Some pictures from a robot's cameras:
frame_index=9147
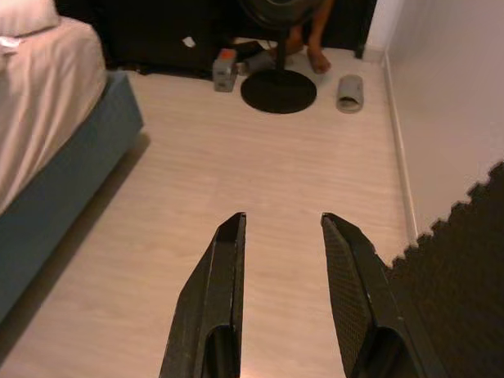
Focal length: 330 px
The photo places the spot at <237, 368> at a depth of 80 mm.
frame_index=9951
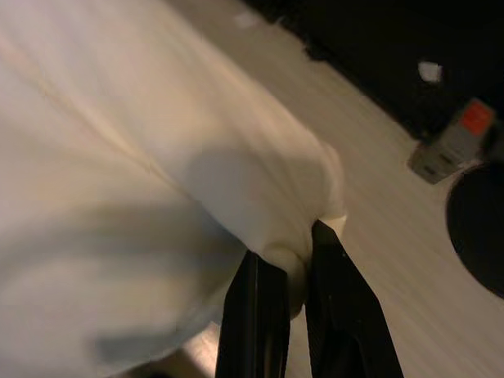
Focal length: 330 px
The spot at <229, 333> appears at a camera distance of 65 mm.
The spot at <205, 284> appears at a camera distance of 95 mm.
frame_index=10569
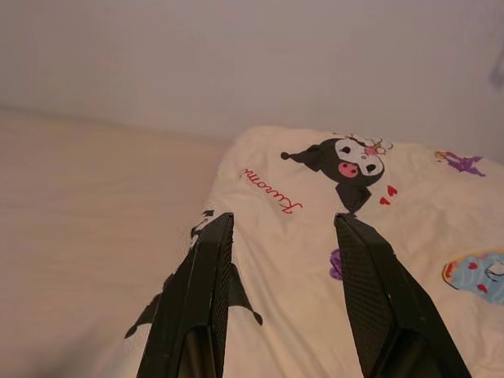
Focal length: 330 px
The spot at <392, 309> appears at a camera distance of 70 mm.
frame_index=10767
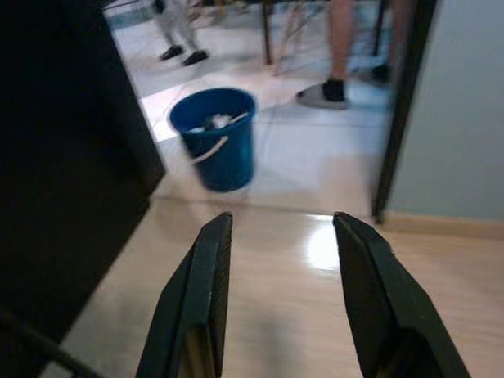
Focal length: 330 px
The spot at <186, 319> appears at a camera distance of 68 mm.
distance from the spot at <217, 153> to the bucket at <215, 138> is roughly 74 mm
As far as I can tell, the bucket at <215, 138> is 989 mm from the camera.
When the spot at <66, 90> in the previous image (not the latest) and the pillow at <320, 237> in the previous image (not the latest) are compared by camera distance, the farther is the spot at <66, 90> in the previous image (not the latest).
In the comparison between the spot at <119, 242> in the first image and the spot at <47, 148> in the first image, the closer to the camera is the spot at <47, 148> in the first image.
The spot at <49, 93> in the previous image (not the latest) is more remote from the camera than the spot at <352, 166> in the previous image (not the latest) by 235 mm.
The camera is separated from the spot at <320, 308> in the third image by 441 mm.
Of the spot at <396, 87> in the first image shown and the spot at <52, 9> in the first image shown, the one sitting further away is the spot at <396, 87> in the first image shown.
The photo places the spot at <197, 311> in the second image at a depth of 94 mm.
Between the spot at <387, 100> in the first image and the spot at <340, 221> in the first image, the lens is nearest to the spot at <340, 221> in the first image.
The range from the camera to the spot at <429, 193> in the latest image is 872 mm.
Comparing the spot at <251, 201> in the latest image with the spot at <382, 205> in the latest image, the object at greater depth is the spot at <251, 201> in the latest image.
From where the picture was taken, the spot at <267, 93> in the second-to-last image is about 810 mm away.
